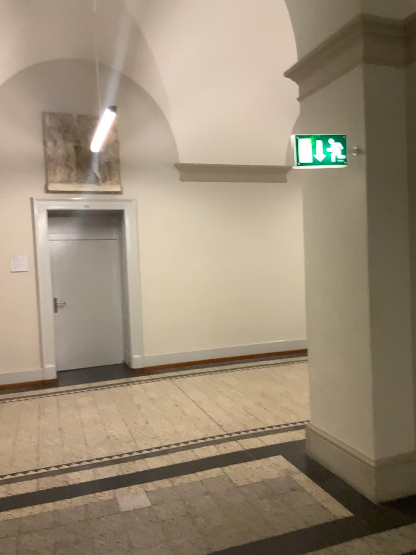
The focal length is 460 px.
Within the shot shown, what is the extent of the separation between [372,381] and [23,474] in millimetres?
2616

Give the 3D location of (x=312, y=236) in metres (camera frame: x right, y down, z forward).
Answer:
(0.81, -0.27, 3.56)

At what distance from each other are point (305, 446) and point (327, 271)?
153cm

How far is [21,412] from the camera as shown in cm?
474

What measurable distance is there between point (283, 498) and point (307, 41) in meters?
3.21

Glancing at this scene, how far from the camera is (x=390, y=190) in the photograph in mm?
2943

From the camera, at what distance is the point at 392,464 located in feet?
9.72

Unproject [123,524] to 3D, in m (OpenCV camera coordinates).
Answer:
(-0.50, 1.50, 2.72)

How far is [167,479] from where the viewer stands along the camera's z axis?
3.32 meters

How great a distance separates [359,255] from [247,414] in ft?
7.27

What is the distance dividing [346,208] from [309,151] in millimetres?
490

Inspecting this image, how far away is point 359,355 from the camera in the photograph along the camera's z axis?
121 inches

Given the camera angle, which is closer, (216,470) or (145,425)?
(216,470)

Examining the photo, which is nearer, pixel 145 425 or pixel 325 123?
pixel 325 123

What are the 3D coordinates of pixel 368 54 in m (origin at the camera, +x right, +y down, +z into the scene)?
(1.02, -1.37, 2.89)

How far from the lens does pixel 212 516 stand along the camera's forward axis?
9.20 feet

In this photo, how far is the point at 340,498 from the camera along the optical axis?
2.96 m

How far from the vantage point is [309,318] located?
3625 millimetres

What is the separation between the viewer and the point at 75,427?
4.30m

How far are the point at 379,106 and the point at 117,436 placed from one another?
3.37 metres
